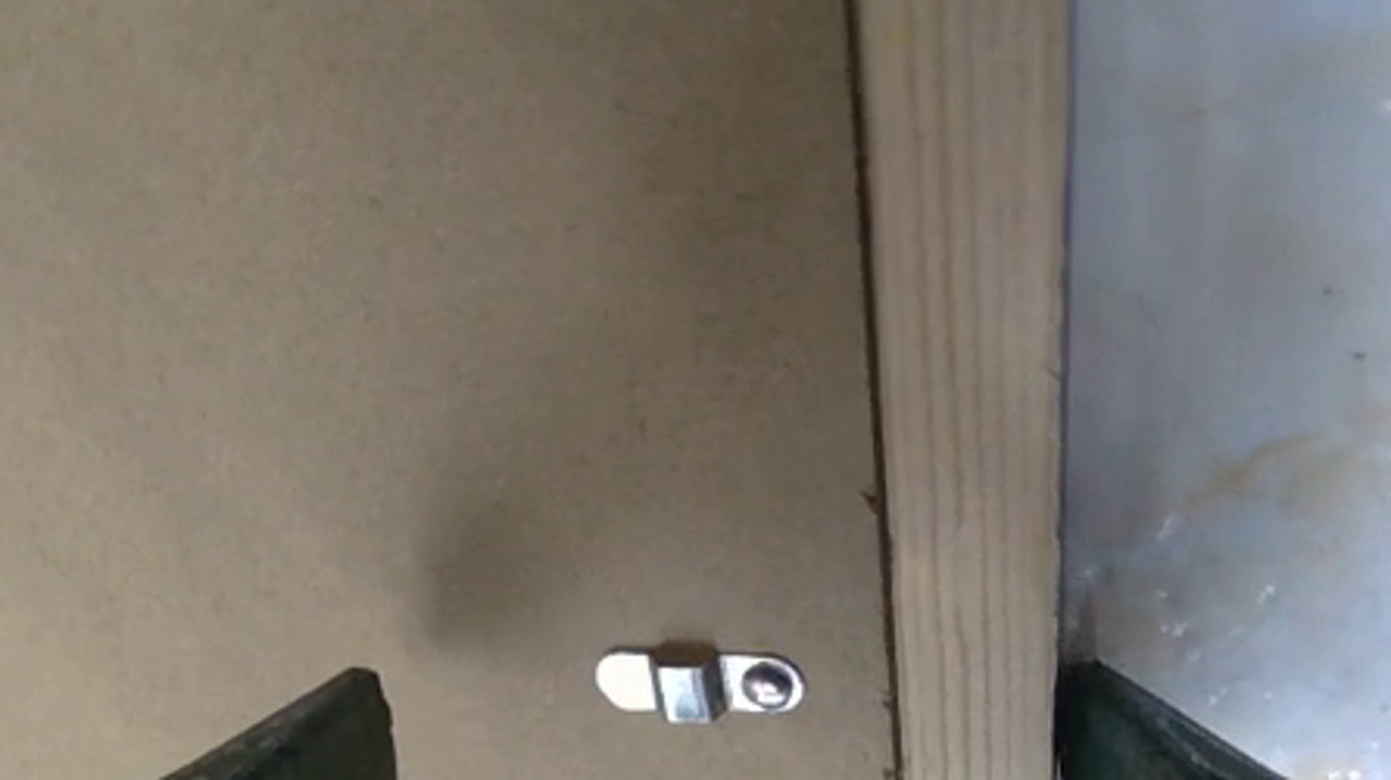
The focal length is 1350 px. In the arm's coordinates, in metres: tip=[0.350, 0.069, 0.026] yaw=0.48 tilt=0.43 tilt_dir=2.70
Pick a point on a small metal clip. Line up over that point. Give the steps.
Small metal clip: at (681, 681)
Going straight down, the gripper lands at: (737, 663)
Offset right in the image ≈ -0.007 m
Offset up in the image ≈ -0.004 m
Image right, in the arm's axes = (cos(yaw), sin(yaw)) = (cos(0.48), sin(0.48)) = (0.887, 0.462)
Image up, in the arm's axes = (-sin(yaw), cos(yaw)) = (-0.462, 0.887)
Move = offset right * image right + offset up * image up = -0.007 * (0.887, 0.462) + (-0.004) * (-0.462, 0.887) = (-0.004, -0.007) m
Target = tip + move = (0.350, 0.069) + (-0.004, -0.007) = (0.346, 0.062) m
Distance to move = sqrt((-0.004)^2 + (-0.007)^2) = 0.008 m
Lined up to begin with (within 0.02 m)? 0.008 < 0.02, so yes
